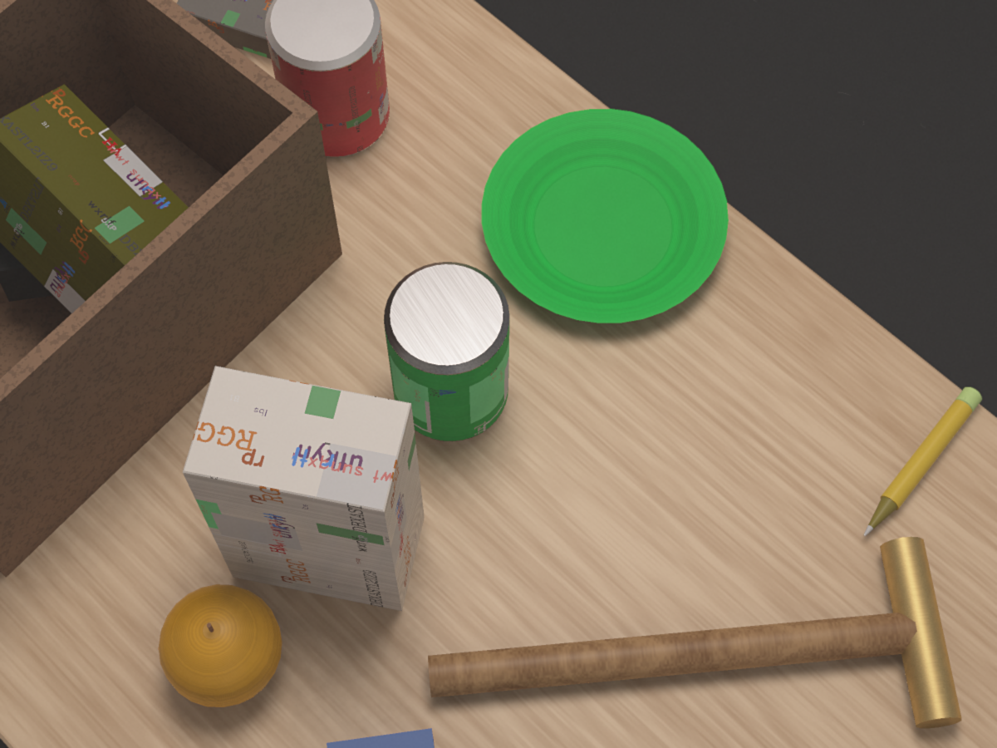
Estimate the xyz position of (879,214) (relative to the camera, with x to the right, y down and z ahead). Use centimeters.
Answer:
(48.5, -20.2, 207.0)

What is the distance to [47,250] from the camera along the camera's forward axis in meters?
0.971

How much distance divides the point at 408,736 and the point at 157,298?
0.943ft

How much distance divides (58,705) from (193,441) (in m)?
0.227

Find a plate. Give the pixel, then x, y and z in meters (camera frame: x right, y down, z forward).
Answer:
[604,215], at (0.072, -0.107, 1.101)

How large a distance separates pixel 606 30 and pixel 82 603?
1.399 metres

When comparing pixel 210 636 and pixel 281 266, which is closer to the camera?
pixel 210 636

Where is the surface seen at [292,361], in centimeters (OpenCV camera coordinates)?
(-13.4, -0.8, 106.0)

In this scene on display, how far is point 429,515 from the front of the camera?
39.99 inches

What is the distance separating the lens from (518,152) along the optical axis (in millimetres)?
1105

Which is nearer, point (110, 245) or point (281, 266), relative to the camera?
point (110, 245)

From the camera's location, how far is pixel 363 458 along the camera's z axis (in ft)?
2.755

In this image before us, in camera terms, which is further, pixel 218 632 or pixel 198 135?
pixel 198 135

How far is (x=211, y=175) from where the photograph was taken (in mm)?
1115

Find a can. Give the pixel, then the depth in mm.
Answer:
[449,349], 942 mm

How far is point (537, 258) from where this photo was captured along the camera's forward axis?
3.557 ft

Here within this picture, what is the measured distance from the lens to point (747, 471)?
40.49 inches

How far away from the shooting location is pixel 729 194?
6.833ft

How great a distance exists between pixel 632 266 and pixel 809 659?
0.287m
